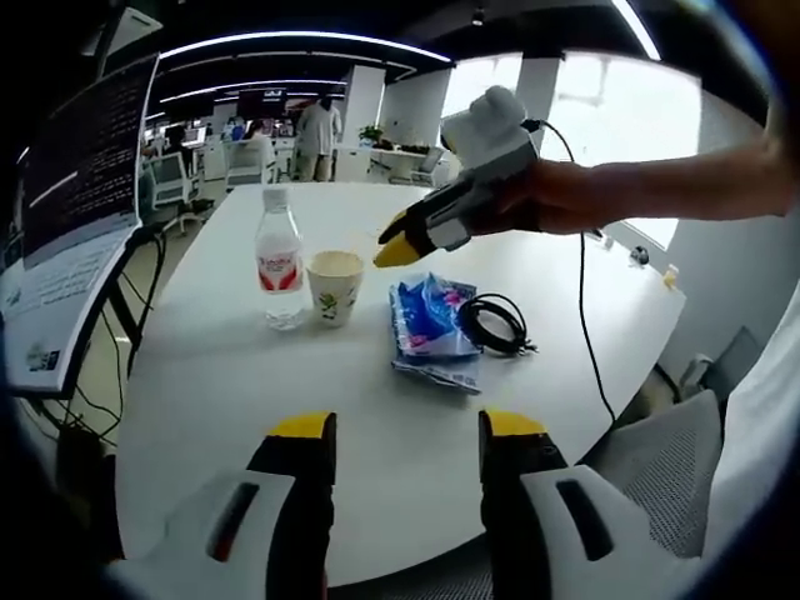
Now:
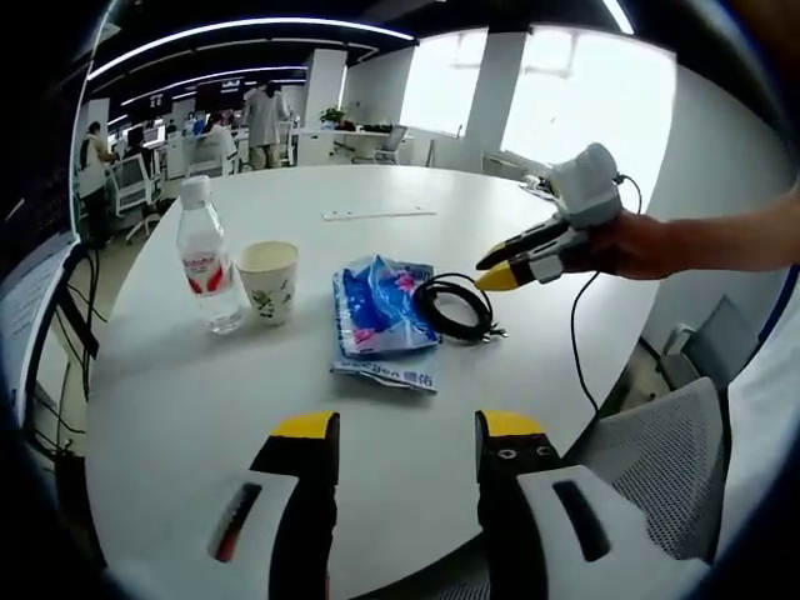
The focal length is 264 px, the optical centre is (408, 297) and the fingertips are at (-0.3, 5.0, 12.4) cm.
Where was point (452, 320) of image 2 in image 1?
[492, 334]
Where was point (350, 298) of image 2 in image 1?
[405, 308]
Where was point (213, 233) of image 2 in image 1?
[291, 237]
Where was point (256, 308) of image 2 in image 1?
[320, 309]
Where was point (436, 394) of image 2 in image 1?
[479, 394]
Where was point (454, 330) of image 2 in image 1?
[494, 343]
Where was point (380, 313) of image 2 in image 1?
[434, 322]
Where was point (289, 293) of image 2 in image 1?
[353, 299]
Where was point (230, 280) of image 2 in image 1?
[300, 281]
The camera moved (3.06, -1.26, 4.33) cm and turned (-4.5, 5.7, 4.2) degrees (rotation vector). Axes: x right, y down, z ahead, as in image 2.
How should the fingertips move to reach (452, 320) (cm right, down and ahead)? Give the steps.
Same point in image 1: (492, 334)
Lens distortion: too large to triangulate
Estimated depth ~ 31.3 cm
Right of the camera ~ 5.4 cm
Down from the camera ~ 2.7 cm
From the fingertips = (right, down, depth) - fingertips = (5.4, 2.7, 31.3) - (-0.3, 5.0, 12.4) = (5.7, -2.3, 18.9) cm
Between the fingers? no
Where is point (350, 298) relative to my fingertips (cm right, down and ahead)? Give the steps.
Same point in image 1: (405, 308)
Lens distortion: small
With the camera's turn undone = (405, 308) rotated by (4.5, -5.7, -4.2) degrees = (379, 288)
Shift in x = 379 - 350 = 29 px
Pixels from centre = 379 - 408 = -29 px
Depth = (focal length * move right - pixels from centre * move ahead) / shift = (264 * 3.06 - (-29) * 4.33) / 29 = (807.84 - (-125.57)) / 29 = 933.41 / 29 = 32.2 cm
Right of the camera = (x - centre x) * depth / focal length = (350 - 408) * 32.2 / 264 = -7.1 cm
Down from the camera = (y - centre y) * depth / focal length = (298 - 297) * 32.2 / 264 = 0.1 cm
From the fingertips = (right, down, depth) - fingertips = (-7.1, 0.1, 32.2) - (-0.3, 5.0, 12.4) = (-6.8, -4.9, 19.8) cm
Between the fingers? no
